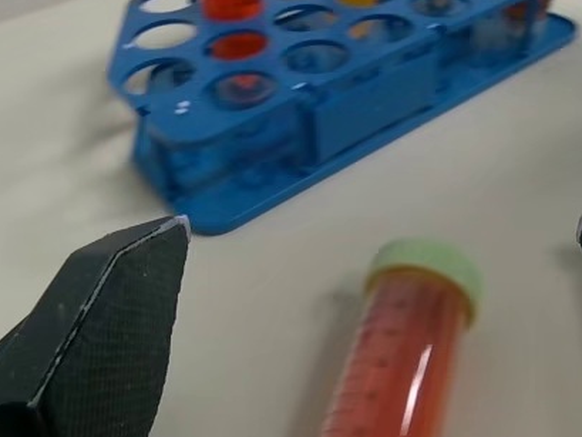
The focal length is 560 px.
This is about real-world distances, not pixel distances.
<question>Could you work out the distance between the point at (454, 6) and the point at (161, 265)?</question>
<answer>20.8 cm.</answer>
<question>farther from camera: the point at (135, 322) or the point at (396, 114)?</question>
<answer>The point at (396, 114).</answer>
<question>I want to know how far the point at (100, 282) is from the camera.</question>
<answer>7.2 cm.</answer>
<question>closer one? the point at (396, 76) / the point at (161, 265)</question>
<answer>The point at (161, 265).</answer>
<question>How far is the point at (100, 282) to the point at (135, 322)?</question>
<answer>1.0 cm.</answer>
